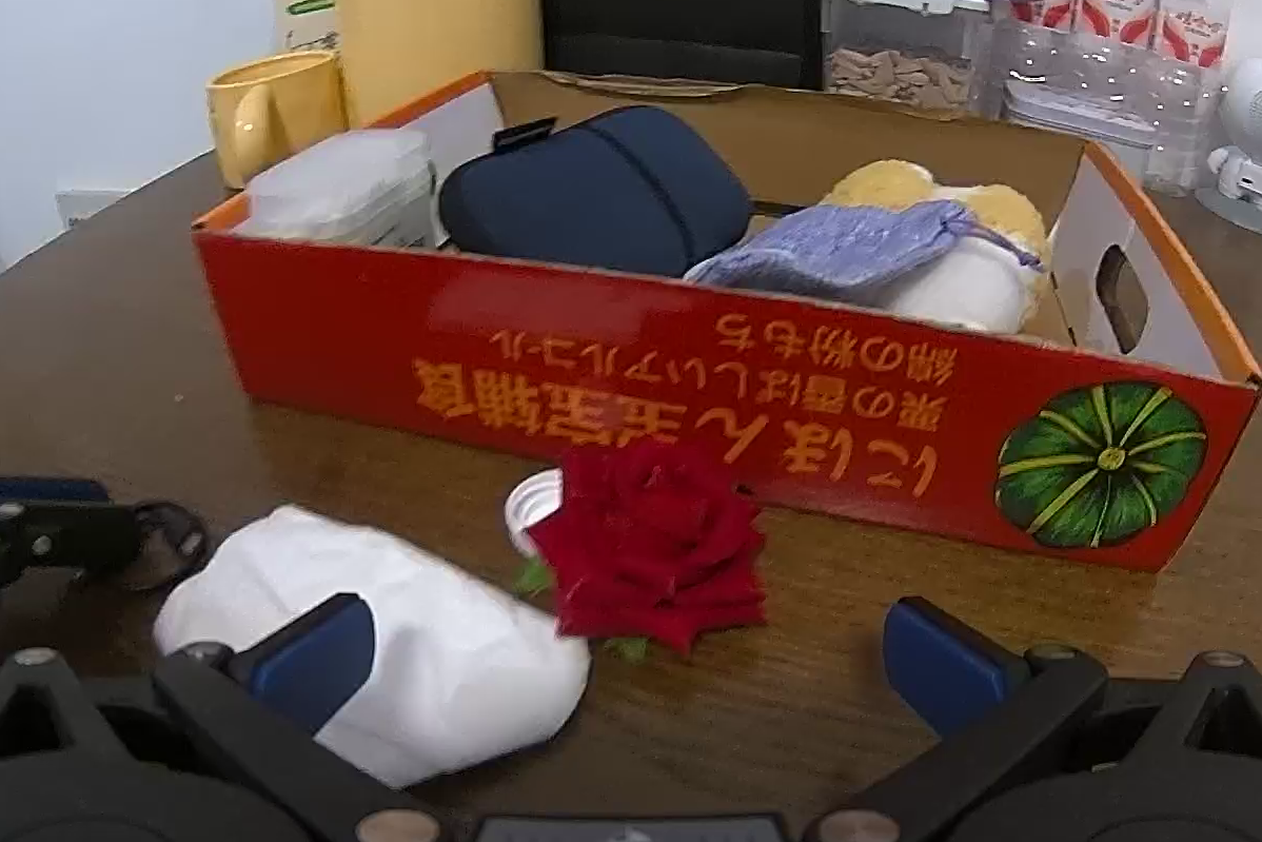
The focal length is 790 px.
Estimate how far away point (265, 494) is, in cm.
23.3
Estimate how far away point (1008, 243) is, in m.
0.250
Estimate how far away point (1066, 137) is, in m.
0.328
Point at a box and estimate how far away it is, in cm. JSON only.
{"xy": [1124, 399], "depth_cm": 16.8}
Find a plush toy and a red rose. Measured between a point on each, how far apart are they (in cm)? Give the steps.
Plush toy: at (978, 286), depth ≈ 24.6 cm
Red rose: at (650, 542), depth ≈ 17.5 cm
Difference in the image plane ≈ 13.5 cm
Depth difference = 24.6 - 17.5 = 7.1 cm
Distance = √(difference in the image plane² + depth difference²) = √(13.5² + 7.1²) = 15.3 cm
